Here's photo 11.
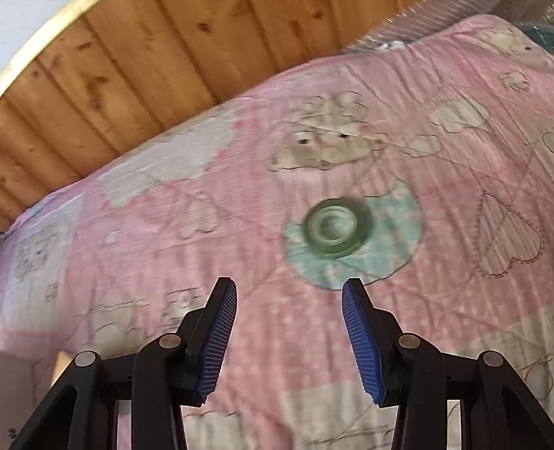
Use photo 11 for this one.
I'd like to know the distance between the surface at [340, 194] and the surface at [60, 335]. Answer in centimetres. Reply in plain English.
Estimated: 34.4 centimeters.
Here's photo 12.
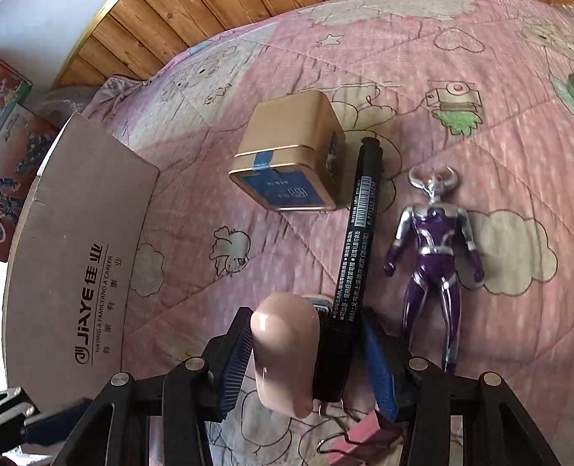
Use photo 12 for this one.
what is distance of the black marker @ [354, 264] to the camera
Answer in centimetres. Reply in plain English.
11.8 centimeters, roughly.
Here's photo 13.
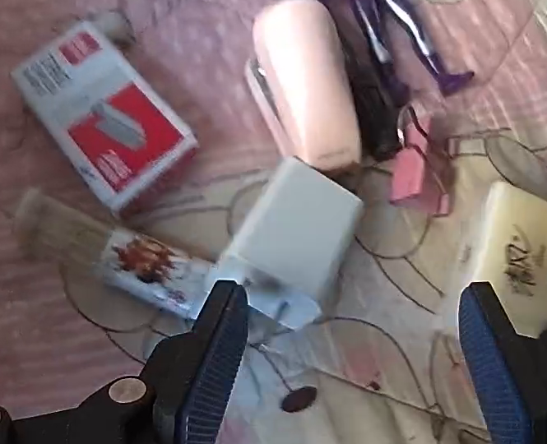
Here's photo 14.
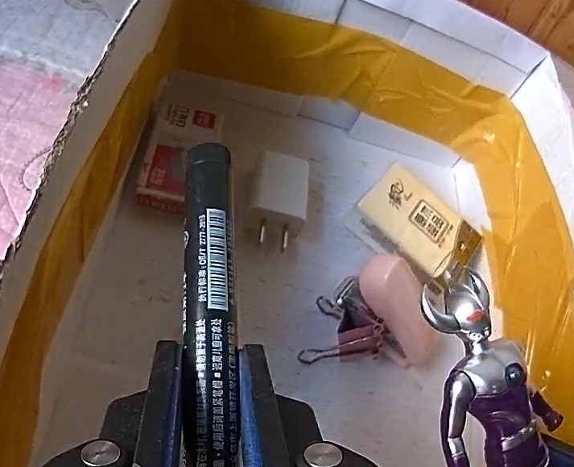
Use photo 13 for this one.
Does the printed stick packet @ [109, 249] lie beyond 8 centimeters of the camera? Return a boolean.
True
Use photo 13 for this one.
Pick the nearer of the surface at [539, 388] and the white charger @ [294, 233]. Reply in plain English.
Pretty sure it's the surface at [539, 388].
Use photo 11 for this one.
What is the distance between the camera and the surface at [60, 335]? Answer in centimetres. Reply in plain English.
Estimated at 26.0 centimeters.
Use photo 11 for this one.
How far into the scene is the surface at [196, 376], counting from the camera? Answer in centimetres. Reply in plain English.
I'd estimate 6.9 centimeters.
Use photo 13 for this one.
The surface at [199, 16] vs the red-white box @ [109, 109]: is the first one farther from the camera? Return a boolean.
True
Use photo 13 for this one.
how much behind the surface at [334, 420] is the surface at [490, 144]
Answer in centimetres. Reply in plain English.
My estimate is 4.1 centimeters.
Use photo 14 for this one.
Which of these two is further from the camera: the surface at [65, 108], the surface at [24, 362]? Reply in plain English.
My answer is the surface at [65, 108].
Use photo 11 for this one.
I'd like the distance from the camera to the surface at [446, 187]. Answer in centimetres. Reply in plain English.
The camera is 19.0 centimeters from the surface at [446, 187].
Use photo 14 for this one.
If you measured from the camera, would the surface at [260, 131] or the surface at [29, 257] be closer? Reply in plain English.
The surface at [29, 257] sits closer.
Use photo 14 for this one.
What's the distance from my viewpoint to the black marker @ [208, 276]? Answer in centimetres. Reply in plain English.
Roughly 12.7 centimeters from the viewpoint.
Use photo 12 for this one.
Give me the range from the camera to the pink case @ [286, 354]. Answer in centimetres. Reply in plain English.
Estimated at 9.2 centimeters.
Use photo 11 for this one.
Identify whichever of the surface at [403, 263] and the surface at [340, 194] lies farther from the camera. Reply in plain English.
The surface at [340, 194], it's more distant.
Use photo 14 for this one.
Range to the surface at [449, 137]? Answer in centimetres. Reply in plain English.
Estimated at 32.7 centimeters.
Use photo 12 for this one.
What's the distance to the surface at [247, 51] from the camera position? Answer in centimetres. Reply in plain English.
I'd estimate 28.5 centimeters.
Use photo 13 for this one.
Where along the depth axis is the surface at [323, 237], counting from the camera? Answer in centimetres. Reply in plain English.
About 14.9 centimeters from the camera.
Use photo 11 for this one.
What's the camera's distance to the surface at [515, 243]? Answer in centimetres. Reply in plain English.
That's 15.0 centimeters.
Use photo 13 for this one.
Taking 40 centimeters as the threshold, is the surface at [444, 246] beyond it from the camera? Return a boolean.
False
